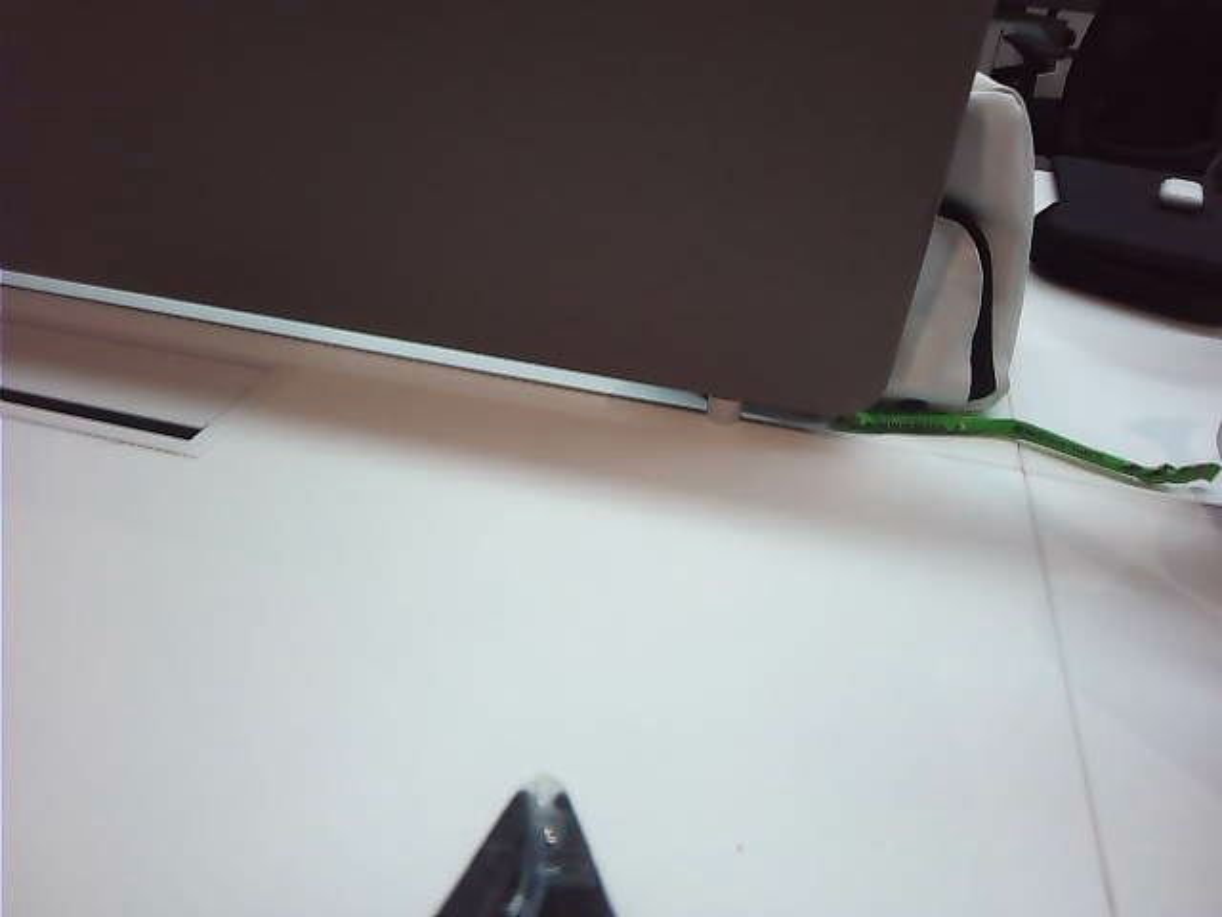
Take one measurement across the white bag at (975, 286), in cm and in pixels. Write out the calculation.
Actual size ≈ 19.5 cm
Endpoints: (941, 407), (1025, 113)
Size in the image = √((1025 - 941)² + (407 - 113)²) = 306 px
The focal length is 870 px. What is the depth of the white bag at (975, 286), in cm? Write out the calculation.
Depth = focal length · actual size / size in the image = 870 · 19.5 / 306 = 55.4 cm
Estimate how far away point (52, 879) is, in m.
0.323
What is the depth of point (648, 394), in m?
0.628
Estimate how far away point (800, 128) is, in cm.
47.3
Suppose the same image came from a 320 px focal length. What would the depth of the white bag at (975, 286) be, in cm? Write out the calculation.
Depth = focal length · actual size / size in the image = 320 · 19.5 / 306 = 20.4 cm
